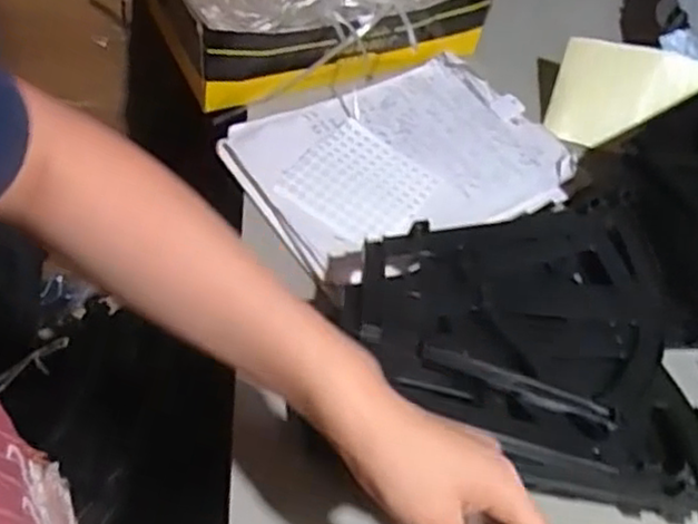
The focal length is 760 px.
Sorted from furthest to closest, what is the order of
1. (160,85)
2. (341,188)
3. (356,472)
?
(160,85)
(341,188)
(356,472)

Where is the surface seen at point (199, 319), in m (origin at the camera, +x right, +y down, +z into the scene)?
(-0.083, 0.032, 0.421)

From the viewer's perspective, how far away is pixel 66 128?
1.317 feet

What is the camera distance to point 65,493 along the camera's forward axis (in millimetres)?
348

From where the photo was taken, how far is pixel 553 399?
562 millimetres

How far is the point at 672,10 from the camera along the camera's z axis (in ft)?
2.868

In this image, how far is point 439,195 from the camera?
0.749 meters

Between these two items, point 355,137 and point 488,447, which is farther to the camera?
point 355,137

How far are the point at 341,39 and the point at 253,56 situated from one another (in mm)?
91

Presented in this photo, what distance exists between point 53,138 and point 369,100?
0.466 metres

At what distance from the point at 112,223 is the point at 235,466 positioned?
23.0cm

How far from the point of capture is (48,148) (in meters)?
0.397

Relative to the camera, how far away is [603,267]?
65.9 centimetres

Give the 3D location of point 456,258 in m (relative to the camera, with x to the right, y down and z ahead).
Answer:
(0.088, -0.004, 0.632)

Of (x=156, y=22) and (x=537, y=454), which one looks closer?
(x=537, y=454)

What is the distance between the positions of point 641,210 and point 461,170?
0.175 metres

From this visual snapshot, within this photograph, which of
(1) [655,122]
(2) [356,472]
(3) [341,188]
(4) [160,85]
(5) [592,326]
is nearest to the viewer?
(2) [356,472]

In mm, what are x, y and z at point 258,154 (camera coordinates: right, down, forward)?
(-88, -105, 732)

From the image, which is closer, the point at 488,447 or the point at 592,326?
the point at 488,447

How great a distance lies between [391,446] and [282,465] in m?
0.184

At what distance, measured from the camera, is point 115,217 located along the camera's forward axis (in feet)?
1.342

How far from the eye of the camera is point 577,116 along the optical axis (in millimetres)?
847

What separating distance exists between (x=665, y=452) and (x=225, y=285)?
14.39 inches
